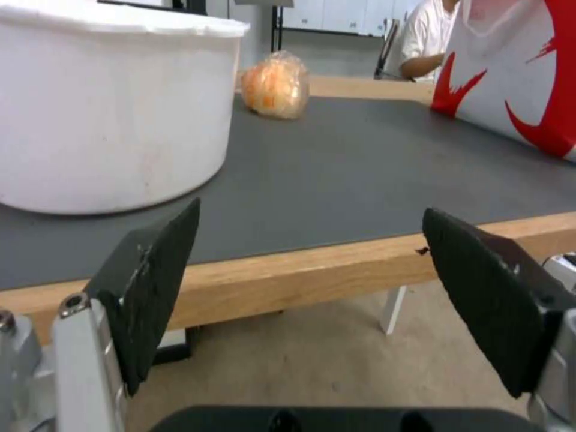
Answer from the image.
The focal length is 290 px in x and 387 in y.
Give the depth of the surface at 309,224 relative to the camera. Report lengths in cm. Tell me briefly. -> Close to 23.2 cm.
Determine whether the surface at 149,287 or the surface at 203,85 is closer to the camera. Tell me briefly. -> The surface at 149,287 is nearer the lens.
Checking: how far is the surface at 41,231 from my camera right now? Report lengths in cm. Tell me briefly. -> The camera is 19.4 cm from the surface at 41,231.
